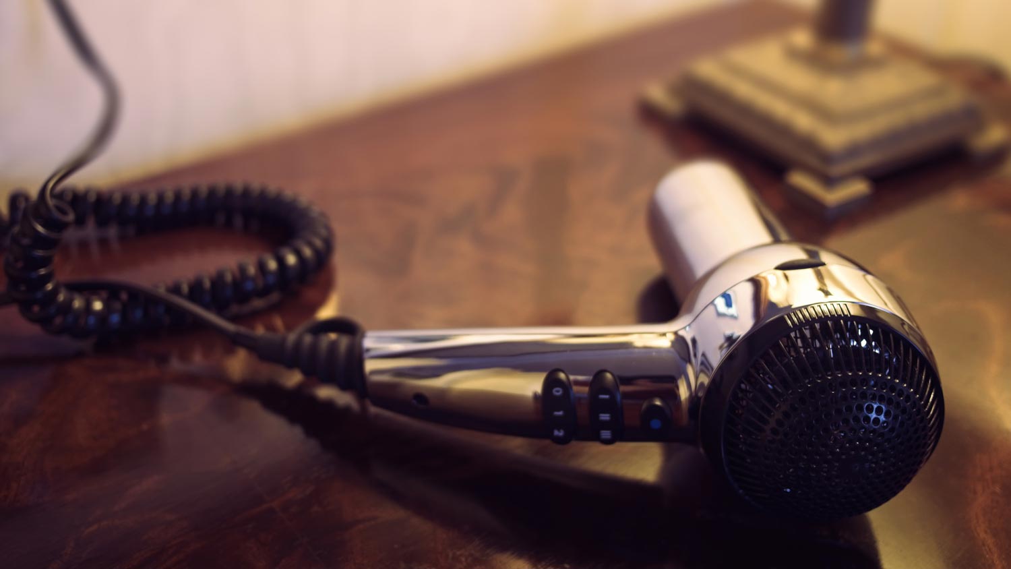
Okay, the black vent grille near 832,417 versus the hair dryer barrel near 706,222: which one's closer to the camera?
black vent grille

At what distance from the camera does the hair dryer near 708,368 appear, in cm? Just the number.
45.9

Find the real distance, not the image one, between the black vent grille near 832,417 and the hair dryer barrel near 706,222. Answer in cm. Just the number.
12.8

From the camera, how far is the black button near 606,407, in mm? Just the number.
475

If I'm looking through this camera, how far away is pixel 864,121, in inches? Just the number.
25.7

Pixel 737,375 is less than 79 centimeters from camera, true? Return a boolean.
true

